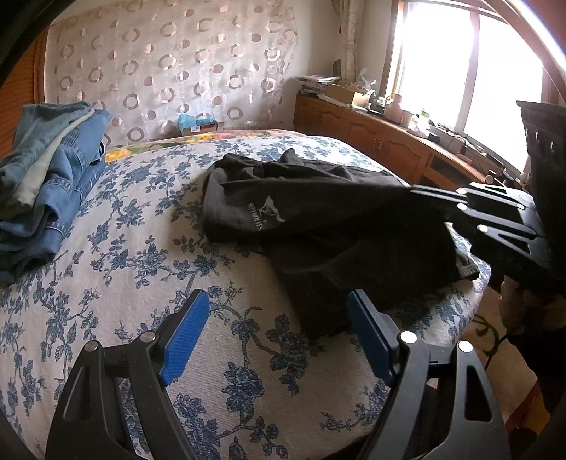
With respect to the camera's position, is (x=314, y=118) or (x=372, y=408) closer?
(x=372, y=408)

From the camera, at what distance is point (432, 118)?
3.719 feet

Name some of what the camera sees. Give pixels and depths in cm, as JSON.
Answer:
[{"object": "wooden cabinet", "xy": [382, 138], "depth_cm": 122.0}, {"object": "bed", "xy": [117, 269], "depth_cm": 14.7}]

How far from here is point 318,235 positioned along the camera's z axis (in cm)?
18.1

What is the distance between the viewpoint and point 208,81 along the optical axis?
141.9cm

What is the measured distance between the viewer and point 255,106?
1714mm

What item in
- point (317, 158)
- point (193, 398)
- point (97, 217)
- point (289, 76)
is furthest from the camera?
point (289, 76)

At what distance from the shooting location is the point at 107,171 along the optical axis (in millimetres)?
273

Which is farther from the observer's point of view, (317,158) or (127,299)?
(317,158)

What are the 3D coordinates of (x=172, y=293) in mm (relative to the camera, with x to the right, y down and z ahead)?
(-76, 39, 142)

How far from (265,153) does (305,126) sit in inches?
70.20

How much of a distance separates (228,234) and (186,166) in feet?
0.59

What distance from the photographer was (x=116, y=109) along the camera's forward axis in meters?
1.17

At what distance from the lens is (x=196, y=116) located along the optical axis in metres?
1.58

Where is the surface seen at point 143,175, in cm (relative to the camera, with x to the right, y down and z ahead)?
(-19.6, -9.4, 26.6)

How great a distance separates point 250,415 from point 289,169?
0.24 metres

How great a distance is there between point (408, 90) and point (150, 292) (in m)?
2.05

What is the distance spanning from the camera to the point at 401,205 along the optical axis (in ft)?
0.47
